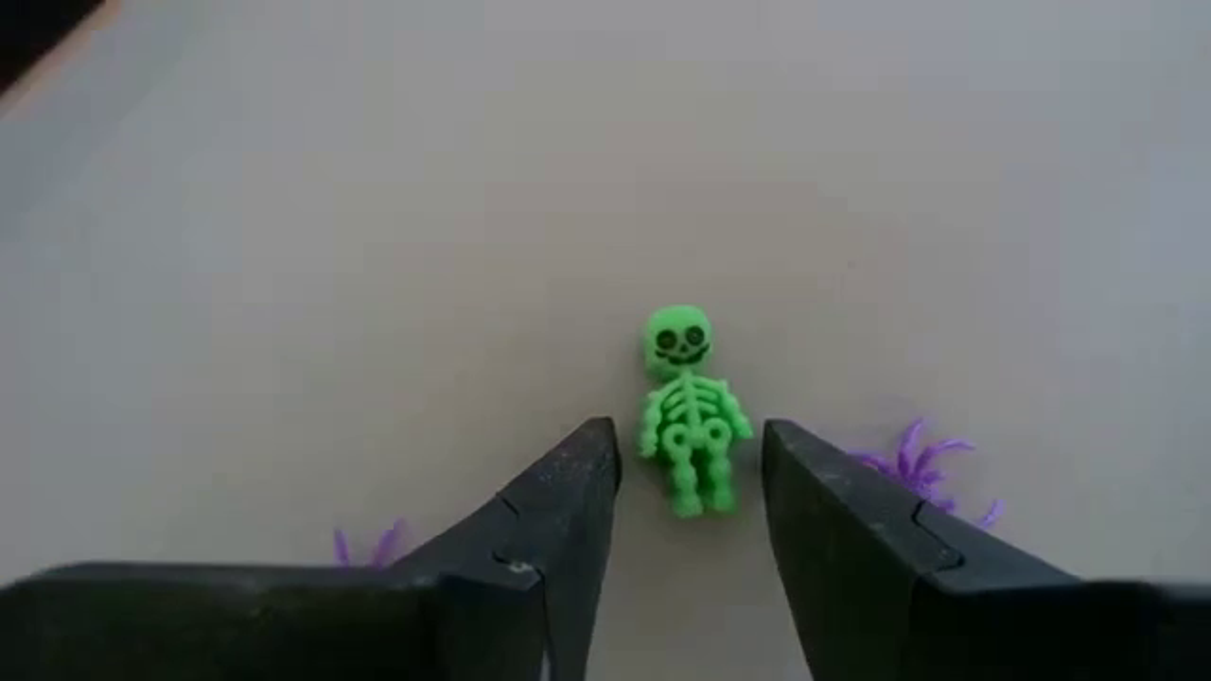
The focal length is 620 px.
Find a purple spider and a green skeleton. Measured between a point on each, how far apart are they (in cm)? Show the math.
Purple spider: pixel (924, 466), depth ≈ 10.6 cm
Green skeleton: pixel (685, 409), depth ≈ 10.2 cm
Difference across the image ≈ 4.3 cm
Depth difference = 10.6 - 10.2 = 0.4 cm
Total distance = sqrt(difference across the image^2 + depth difference^2) = sqrt(4.3^2 + 0.4^2) = 4.3 cm
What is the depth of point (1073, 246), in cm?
11.3
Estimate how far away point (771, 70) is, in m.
0.117
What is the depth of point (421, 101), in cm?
11.3
